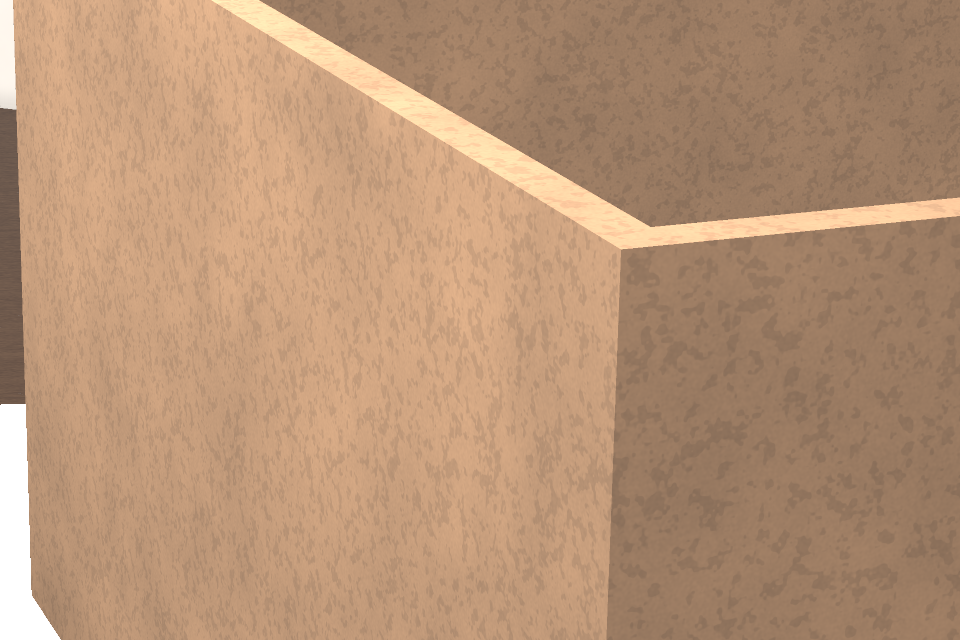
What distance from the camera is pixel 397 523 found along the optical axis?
53.3cm

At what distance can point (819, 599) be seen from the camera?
18.15 inches

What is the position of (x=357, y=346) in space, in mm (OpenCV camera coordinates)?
(-24, 5, 544)

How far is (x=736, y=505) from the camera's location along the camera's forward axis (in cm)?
44.9

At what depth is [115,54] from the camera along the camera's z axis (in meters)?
0.69

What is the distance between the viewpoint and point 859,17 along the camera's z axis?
888 millimetres

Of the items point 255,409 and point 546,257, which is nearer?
point 546,257

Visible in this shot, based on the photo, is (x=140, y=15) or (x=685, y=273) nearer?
(x=685, y=273)

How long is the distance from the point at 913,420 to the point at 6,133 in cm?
419.7

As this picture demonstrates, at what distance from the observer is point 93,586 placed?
76.8cm

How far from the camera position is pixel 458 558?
0.50m

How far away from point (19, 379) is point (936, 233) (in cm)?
298.2

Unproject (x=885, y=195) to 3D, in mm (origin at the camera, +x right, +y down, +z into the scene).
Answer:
(135, -41, 911)

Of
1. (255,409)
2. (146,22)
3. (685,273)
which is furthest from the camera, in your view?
(146,22)

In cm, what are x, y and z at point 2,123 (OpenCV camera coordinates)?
(-80.3, -33.0, 461.9)

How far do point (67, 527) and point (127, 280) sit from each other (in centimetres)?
11.6

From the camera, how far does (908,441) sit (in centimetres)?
45.9

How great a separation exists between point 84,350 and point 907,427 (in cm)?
34.4

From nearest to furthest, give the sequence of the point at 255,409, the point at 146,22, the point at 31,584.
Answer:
the point at 255,409
the point at 146,22
the point at 31,584

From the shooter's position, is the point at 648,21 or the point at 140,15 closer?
the point at 140,15

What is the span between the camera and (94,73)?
71.1 cm

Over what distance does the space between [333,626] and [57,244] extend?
0.23m

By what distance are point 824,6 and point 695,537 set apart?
1.512 feet
